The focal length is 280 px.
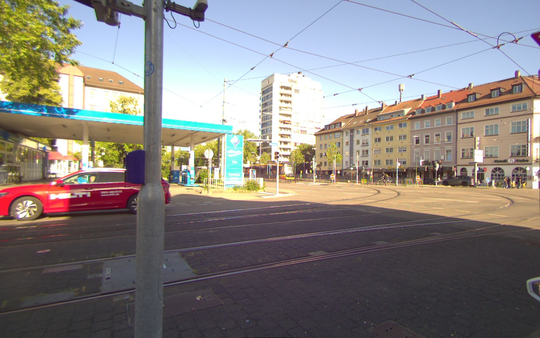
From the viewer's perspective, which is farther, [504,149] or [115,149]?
[504,149]

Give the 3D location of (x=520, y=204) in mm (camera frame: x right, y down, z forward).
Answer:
(11668, 1499, 12995)

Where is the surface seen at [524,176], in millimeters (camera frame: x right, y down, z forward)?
(41603, 817, 45617)

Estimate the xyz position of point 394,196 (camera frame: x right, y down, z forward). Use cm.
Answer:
(702, 142, 1588)

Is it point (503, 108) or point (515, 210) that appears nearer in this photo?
point (515, 210)

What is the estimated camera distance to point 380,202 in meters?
12.9

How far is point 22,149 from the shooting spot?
27.0m

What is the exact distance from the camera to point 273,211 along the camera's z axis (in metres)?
9.48

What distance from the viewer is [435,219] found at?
839 cm

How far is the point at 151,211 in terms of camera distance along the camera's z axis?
916 cm

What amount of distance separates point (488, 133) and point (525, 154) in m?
6.51

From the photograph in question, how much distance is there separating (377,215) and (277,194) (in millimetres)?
9401

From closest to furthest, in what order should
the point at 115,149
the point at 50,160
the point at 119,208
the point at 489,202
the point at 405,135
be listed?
the point at 119,208 → the point at 489,202 → the point at 115,149 → the point at 50,160 → the point at 405,135

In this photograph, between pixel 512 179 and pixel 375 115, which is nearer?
pixel 512 179

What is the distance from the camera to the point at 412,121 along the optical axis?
62802 mm

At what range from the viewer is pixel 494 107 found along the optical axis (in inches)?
1940

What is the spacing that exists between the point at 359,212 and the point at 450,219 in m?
2.66

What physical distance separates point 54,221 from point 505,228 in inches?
462

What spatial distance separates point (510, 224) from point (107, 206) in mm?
11881

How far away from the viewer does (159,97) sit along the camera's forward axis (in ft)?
5.53

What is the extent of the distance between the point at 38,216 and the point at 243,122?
26116 mm

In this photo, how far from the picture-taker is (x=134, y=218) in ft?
25.1

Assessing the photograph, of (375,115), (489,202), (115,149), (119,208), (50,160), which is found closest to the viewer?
(119,208)
